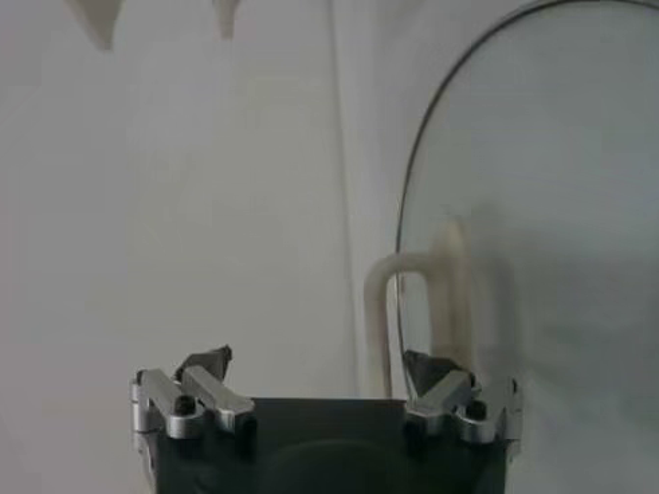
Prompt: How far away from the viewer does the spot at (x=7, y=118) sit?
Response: 46.1 cm

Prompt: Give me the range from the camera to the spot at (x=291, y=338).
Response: 52.5 cm

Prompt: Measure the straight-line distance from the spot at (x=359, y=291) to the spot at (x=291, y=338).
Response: 9.9 cm

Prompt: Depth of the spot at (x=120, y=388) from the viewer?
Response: 48.9 cm

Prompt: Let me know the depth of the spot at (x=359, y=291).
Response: 51.0 cm

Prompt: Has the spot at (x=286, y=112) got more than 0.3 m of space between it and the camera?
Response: yes

